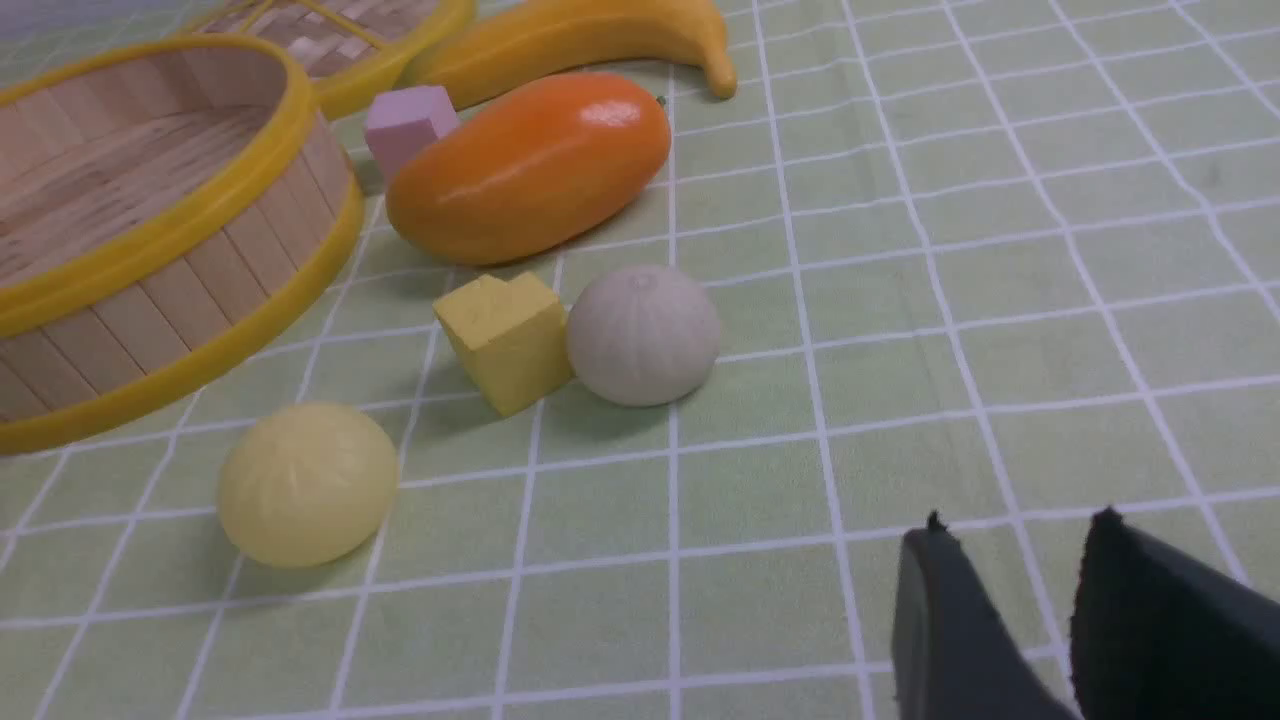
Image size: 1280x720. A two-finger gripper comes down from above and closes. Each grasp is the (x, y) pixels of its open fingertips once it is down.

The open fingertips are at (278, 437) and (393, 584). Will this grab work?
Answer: Yes

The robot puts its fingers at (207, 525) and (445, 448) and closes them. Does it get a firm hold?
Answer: Yes

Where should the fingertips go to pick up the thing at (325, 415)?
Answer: [[219, 584], [427, 435]]

